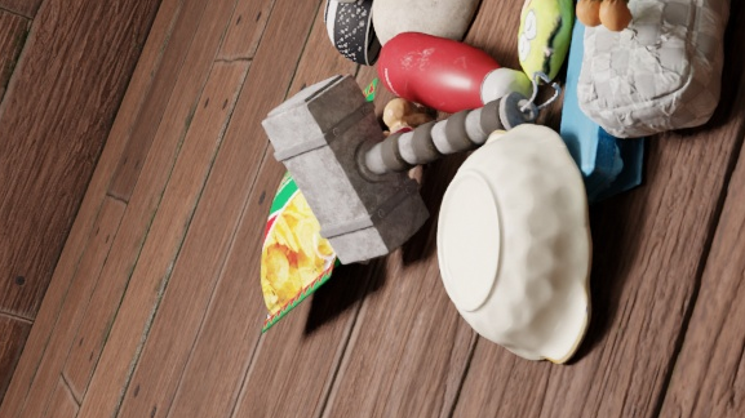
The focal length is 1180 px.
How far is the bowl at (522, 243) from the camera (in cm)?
94.1
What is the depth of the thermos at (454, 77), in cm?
117.4
